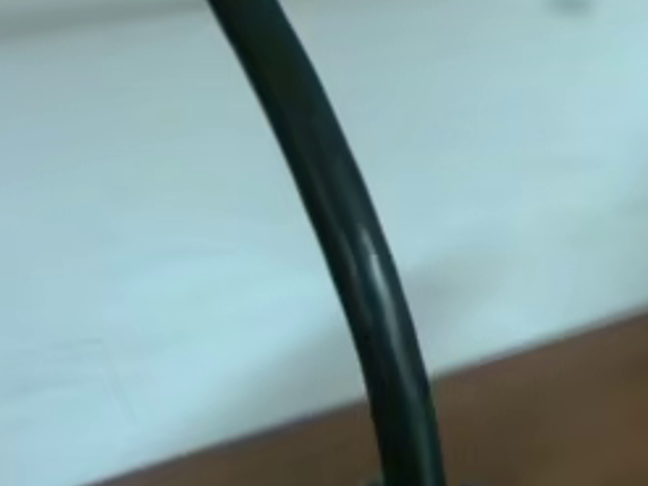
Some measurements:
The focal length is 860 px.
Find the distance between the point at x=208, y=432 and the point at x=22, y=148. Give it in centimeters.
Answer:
about 29 centimetres
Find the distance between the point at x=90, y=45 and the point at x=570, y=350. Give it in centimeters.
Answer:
about 49 centimetres
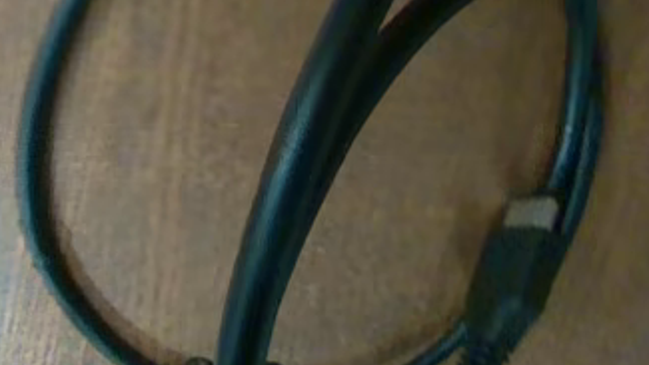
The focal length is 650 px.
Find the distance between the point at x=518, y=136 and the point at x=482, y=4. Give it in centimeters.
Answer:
about 4 centimetres
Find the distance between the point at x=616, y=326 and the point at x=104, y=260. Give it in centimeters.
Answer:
about 15 centimetres
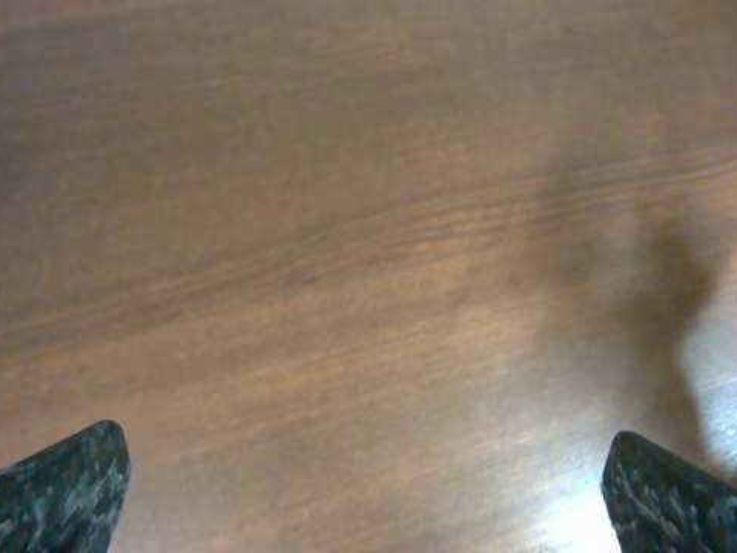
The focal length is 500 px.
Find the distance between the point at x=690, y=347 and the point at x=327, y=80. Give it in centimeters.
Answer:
about 39 centimetres
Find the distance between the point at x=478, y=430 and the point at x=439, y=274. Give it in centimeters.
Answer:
about 13 centimetres
